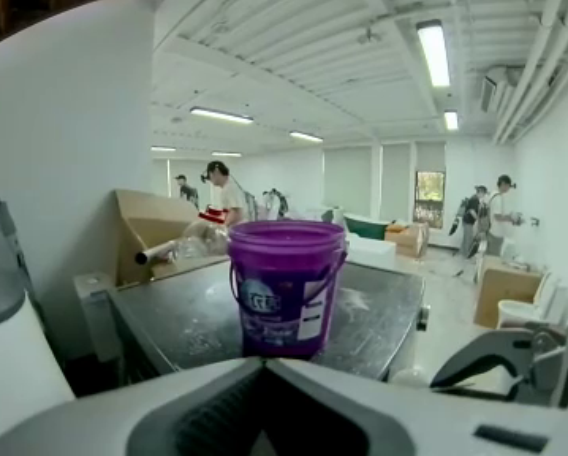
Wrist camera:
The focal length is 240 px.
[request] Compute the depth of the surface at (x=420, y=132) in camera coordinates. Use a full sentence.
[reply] The surface at (x=420, y=132) lies at roughly 4.786m from the camera.
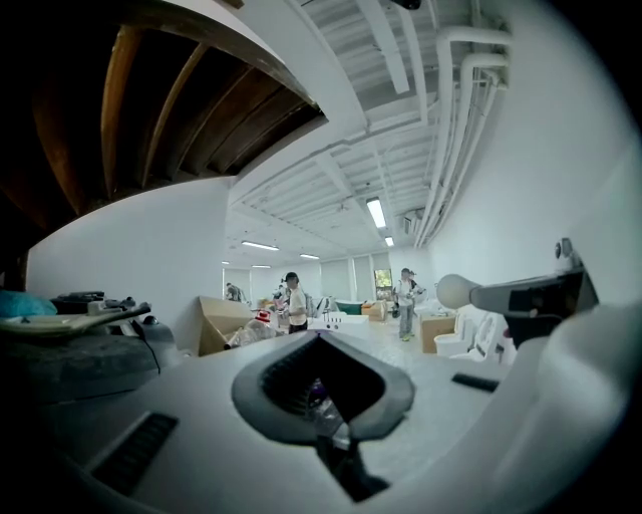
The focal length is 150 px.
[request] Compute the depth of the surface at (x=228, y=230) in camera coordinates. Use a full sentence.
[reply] The surface at (x=228, y=230) lies at roughly 3.319m from the camera.
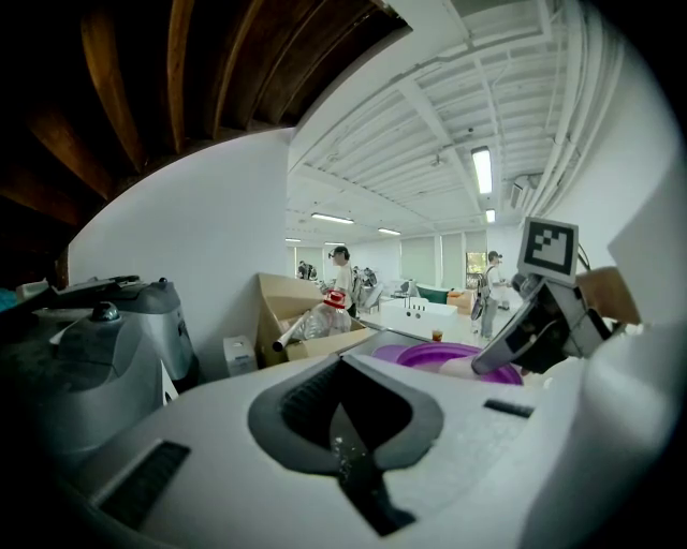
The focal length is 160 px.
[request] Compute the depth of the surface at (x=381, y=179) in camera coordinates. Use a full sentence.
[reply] The surface at (x=381, y=179) lies at roughly 2.436m from the camera.
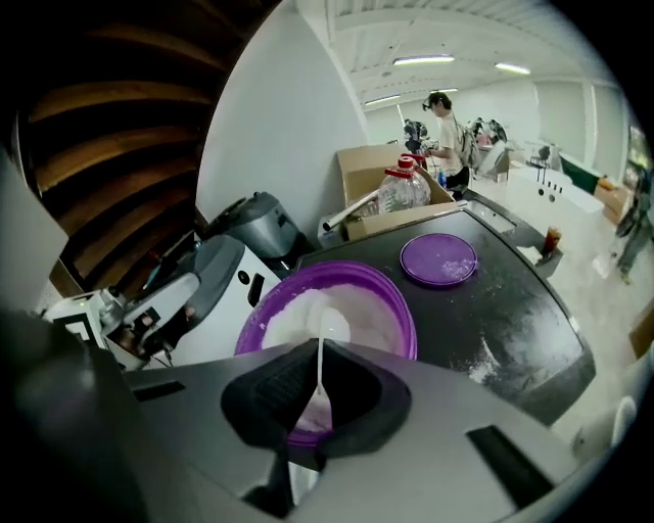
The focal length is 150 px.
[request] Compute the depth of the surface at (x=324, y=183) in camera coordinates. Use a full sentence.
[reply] The surface at (x=324, y=183) lies at roughly 1.202m from the camera.
